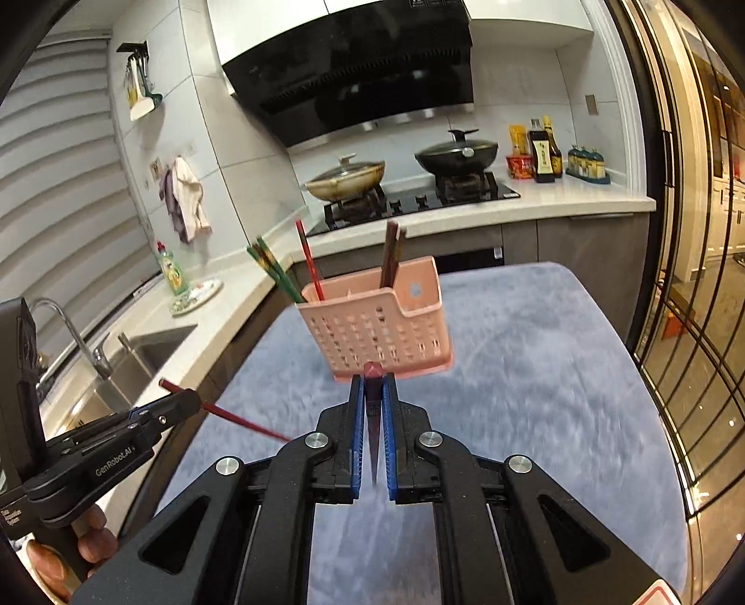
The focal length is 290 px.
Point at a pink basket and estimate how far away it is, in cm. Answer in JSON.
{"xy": [363, 322], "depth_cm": 36.4}
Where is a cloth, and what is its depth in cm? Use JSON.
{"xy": [187, 190], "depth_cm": 78.4}
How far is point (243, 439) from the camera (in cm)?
38.4
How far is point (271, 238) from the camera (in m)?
1.043
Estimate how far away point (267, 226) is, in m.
1.046
